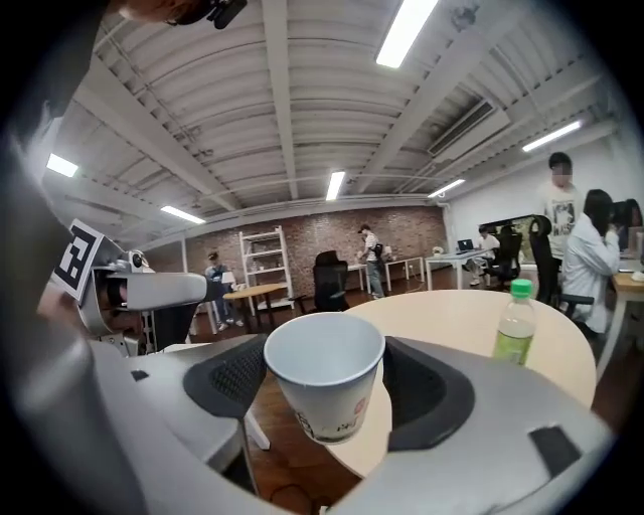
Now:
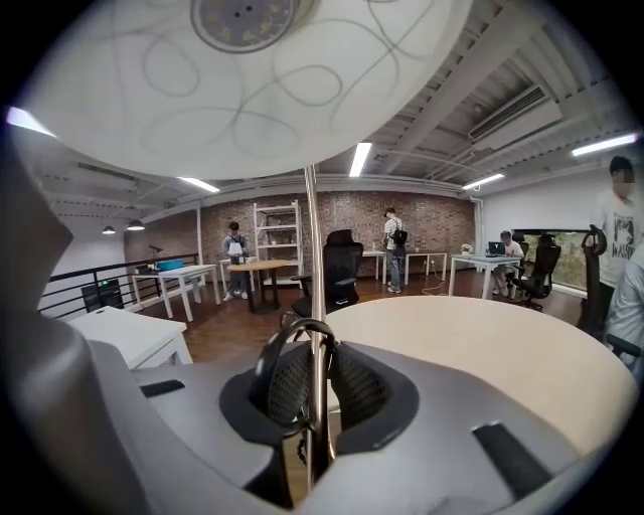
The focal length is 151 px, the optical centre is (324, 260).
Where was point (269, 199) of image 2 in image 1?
[252, 227]
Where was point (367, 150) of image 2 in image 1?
[341, 177]
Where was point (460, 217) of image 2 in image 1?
[430, 222]
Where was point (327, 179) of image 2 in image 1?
[306, 204]
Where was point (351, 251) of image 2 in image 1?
[336, 268]
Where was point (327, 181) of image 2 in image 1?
[306, 206]
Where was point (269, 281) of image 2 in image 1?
[263, 305]
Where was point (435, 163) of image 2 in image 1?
[401, 179]
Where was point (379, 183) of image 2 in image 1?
[354, 202]
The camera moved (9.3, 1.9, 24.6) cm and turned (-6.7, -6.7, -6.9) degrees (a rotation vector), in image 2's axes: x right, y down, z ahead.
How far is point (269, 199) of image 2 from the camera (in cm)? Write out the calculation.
Same point in image 1: (252, 227)
Lens distortion: small
Without the rotation = (252, 227) rotated by (6.7, 6.7, 6.9) degrees = (276, 203)
Disparity in x = 276 − 269 = 7 px, too small to triangulate
Depth ≈ 380.3 cm
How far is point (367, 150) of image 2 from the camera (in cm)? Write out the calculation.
Same point in image 1: (341, 177)
Lens distortion: too large to triangulate
Depth ≈ 191.1 cm
